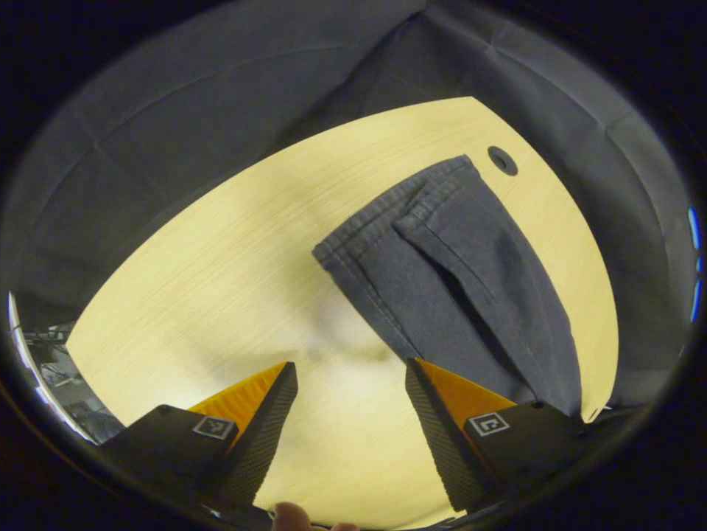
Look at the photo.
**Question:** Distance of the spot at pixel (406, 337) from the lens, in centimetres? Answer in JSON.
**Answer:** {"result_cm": 19.6}

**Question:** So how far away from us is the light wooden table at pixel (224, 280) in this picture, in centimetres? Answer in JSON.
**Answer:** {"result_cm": 18.3}

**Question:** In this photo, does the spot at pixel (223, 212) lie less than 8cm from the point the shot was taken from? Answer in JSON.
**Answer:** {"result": false}

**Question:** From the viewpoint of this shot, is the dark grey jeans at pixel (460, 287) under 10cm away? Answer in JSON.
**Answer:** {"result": false}

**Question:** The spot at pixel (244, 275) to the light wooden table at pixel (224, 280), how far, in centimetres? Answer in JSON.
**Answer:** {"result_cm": 2.0}

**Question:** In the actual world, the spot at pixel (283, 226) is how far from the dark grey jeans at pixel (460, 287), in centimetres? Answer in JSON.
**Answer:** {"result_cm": 17.7}

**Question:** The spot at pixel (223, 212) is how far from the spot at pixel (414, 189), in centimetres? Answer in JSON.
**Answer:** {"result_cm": 19.1}

